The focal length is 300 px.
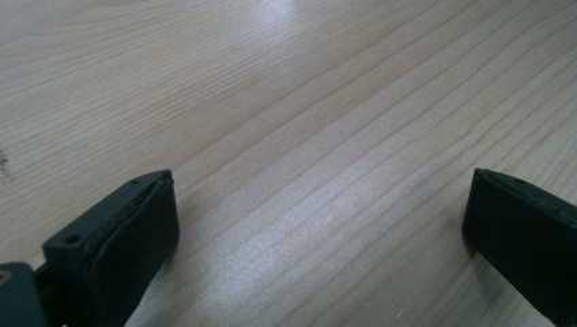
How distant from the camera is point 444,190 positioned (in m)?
0.106

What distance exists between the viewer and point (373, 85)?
0.126 metres

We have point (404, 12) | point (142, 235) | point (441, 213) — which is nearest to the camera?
point (142, 235)

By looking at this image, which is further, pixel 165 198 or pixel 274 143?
pixel 274 143

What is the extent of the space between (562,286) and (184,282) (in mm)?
97

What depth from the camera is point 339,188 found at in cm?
10.6

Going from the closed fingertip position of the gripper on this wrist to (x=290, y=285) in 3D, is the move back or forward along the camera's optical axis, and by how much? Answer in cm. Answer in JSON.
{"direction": "back", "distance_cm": 2.1}

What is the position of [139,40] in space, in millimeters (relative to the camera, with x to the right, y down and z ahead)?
(-71, -59, 140)

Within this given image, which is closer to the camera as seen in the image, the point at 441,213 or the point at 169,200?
the point at 169,200

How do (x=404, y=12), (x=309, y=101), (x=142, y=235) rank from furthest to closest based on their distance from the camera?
(x=404, y=12)
(x=309, y=101)
(x=142, y=235)

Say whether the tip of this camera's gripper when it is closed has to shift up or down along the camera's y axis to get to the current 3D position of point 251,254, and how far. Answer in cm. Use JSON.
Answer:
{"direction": "down", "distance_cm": 2.2}

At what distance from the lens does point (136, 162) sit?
11.1 centimetres

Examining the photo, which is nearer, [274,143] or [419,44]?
[274,143]

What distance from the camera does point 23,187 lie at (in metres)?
0.108

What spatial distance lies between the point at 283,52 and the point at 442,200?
91mm

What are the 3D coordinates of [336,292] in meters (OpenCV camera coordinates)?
(0.015, 0.040, 0.092)

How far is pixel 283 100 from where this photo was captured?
12.3 cm

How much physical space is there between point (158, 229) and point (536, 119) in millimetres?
144

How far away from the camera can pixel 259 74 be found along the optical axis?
0.425 ft

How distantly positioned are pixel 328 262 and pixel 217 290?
0.119ft

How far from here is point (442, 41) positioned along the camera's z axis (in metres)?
0.137

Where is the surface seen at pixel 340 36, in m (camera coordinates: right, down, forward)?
(0.025, -0.060, 0.140)

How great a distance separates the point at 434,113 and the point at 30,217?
0.511ft

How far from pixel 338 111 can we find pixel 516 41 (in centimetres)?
9.5

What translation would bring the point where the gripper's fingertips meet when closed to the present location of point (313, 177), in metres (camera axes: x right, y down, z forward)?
(0.000, -0.002, -0.005)

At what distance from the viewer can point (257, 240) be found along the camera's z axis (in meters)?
0.099

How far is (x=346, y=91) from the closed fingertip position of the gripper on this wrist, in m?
0.042
